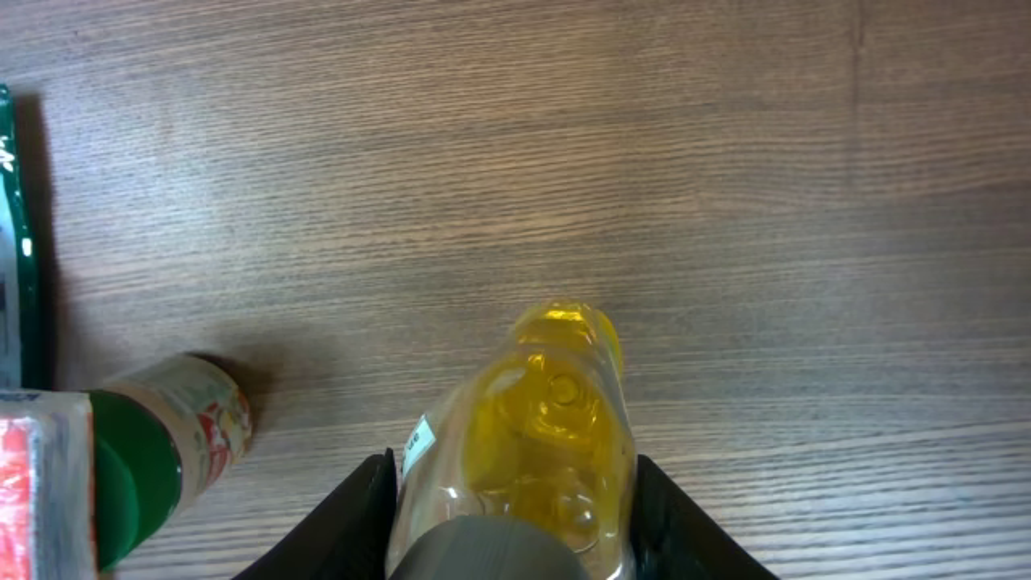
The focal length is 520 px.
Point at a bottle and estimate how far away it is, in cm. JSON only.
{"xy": [169, 410], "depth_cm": 21.1}
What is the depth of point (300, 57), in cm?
24.4
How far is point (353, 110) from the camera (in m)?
0.25
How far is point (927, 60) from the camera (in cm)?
24.3
